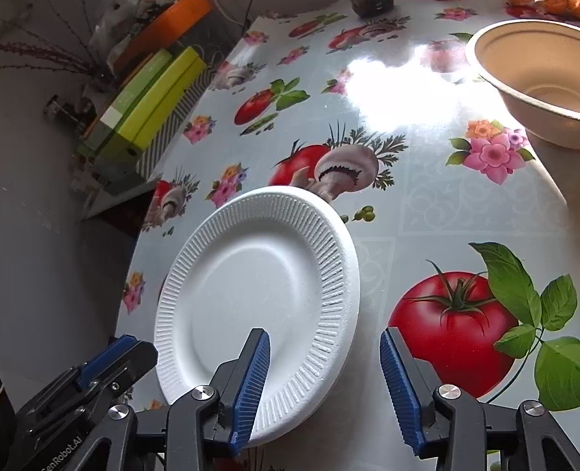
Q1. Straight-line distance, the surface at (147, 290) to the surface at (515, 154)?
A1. 37.2 cm

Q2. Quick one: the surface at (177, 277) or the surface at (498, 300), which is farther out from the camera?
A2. the surface at (177, 277)

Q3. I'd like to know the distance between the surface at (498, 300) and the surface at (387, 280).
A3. 6.2 cm

